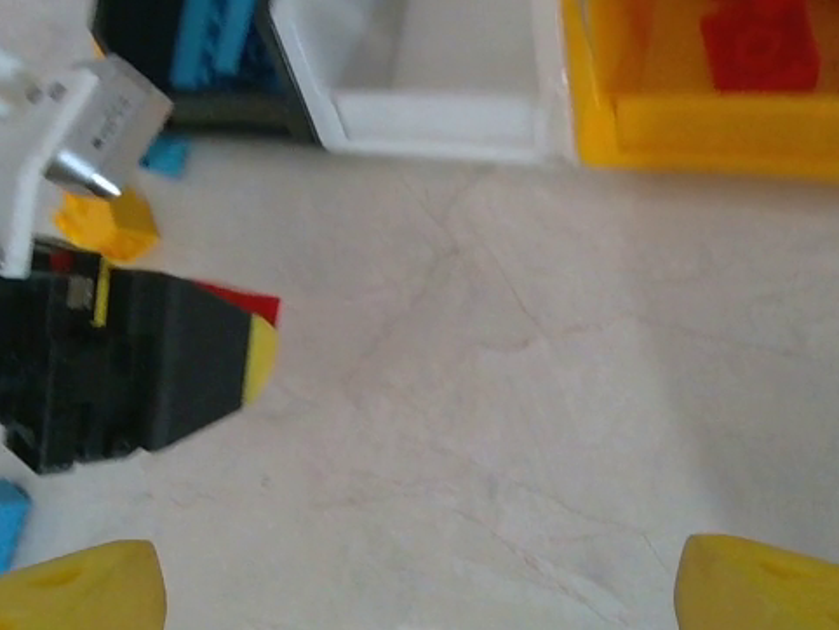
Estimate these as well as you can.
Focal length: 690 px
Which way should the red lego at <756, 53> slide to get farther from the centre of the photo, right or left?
right

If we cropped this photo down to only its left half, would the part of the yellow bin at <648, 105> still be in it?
no

